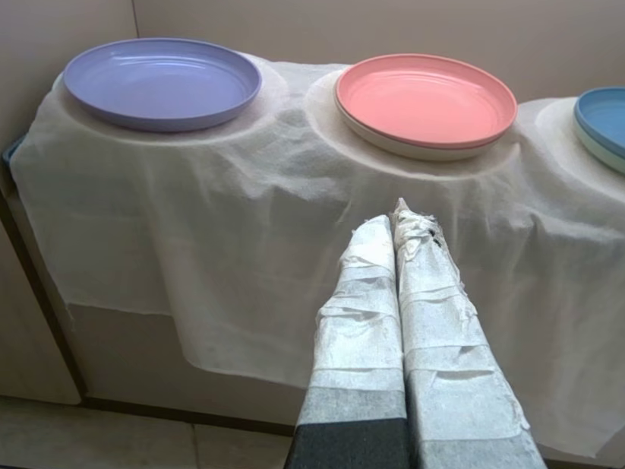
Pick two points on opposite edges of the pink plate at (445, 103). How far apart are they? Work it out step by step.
Physical size ≈ 19.6 cm
Opposite edges: (338, 80), (513, 119)
Apparent size = √((513 - 338)² + (119 - 80)²) = 179 px
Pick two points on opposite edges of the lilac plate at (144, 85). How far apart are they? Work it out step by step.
Physical size ≈ 19.3 cm
Opposite edges: (65, 85), (260, 85)
Apparent size = 260 - 65 = 195 px
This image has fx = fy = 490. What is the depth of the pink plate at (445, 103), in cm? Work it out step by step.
Distance = focal length · physical size / apparent size = 490 · 19.6 / 179 = 53.7 cm
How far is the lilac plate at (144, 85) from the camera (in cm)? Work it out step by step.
Distance = focal length · physical size / apparent size = 490 · 19.3 / 195 = 48.5 cm
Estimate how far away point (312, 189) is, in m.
0.474
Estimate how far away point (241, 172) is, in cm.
46.9
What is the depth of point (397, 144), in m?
0.477
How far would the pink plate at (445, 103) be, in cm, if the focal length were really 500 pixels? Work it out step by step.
Distance = focal length · physical size / apparent size = 500 · 19.6 / 179 = 54.7 cm
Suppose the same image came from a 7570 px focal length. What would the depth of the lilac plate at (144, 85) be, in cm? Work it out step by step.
Distance = focal length · physical size / apparent size = 7570 · 19.3 / 195 = 749.2 cm
